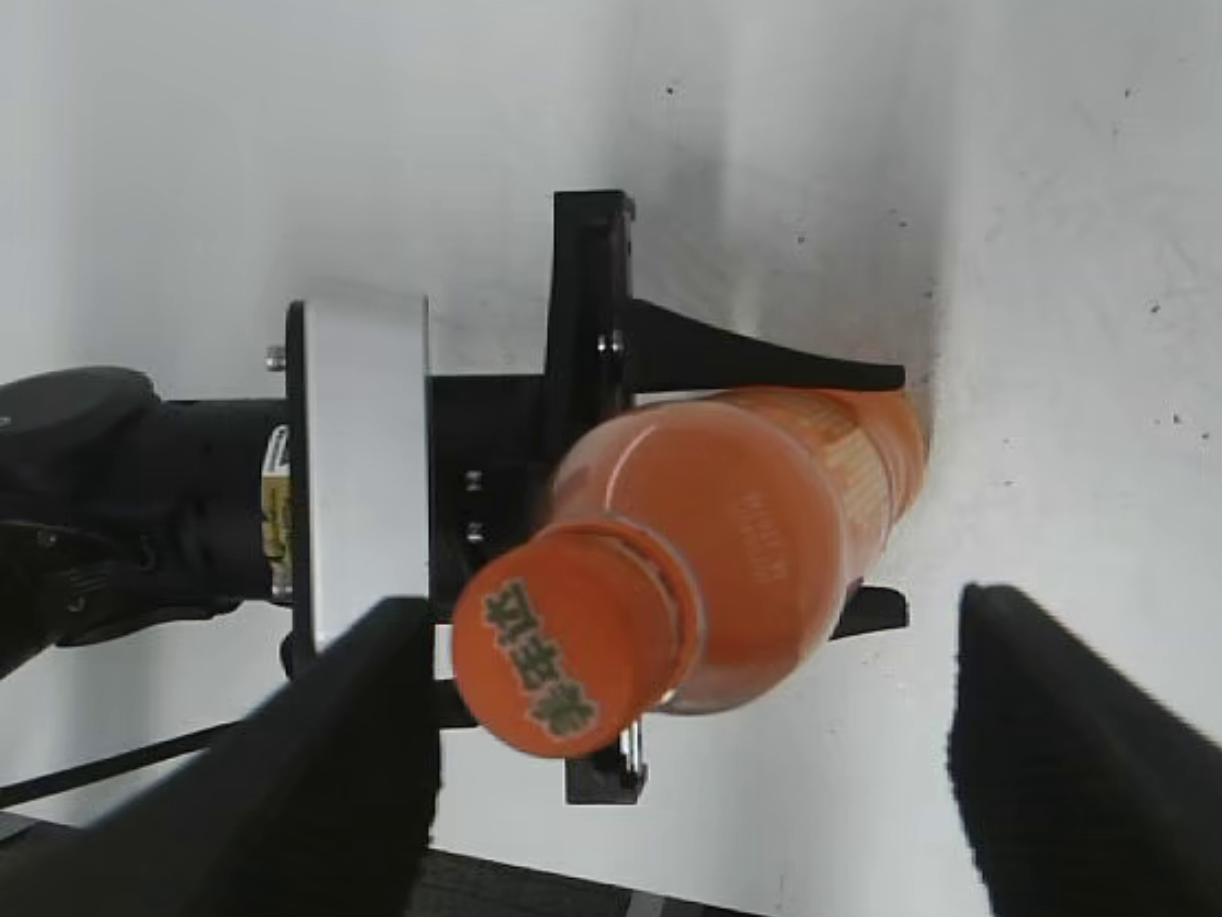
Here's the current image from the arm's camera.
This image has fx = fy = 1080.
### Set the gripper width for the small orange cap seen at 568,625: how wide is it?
32 millimeters.

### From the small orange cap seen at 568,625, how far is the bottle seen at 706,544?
35 millimeters.

